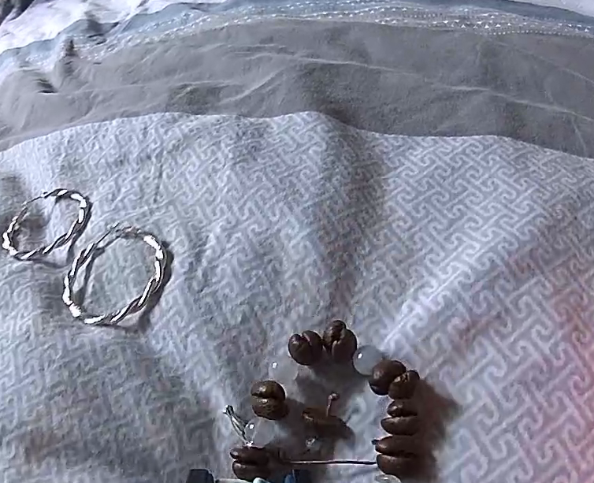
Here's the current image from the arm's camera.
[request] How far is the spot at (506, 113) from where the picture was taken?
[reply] 0.194 metres.
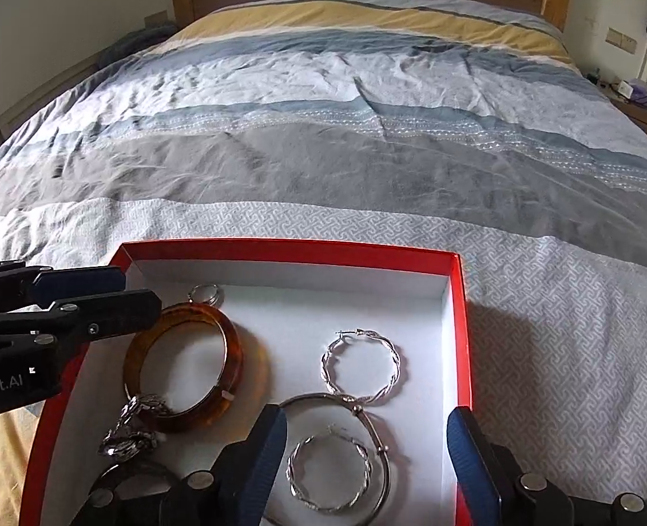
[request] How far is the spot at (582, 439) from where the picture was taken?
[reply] 0.123 metres.
